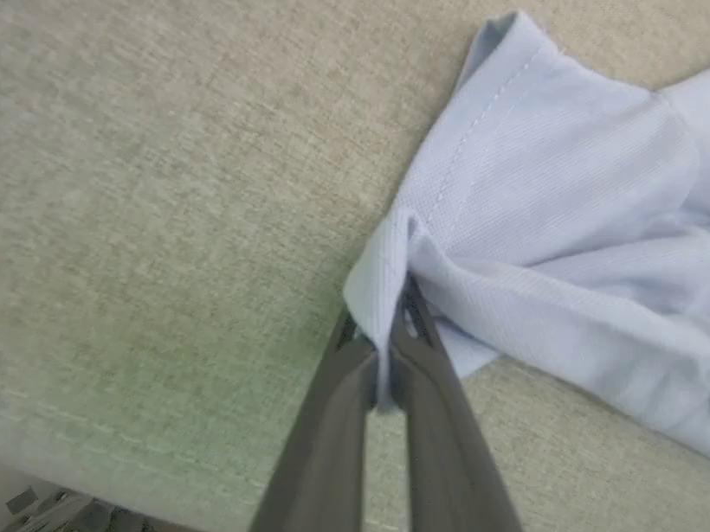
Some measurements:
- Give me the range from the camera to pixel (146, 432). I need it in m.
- 0.110 m
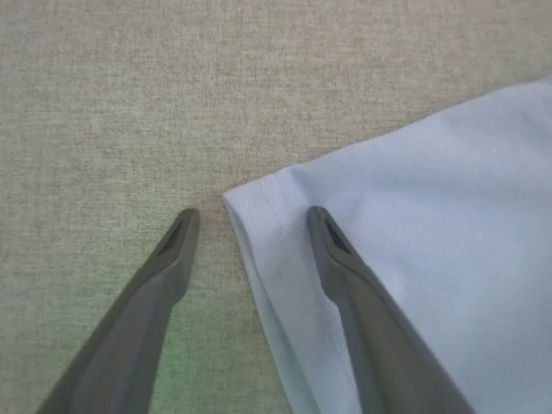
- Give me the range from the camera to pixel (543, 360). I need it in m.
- 0.107 m
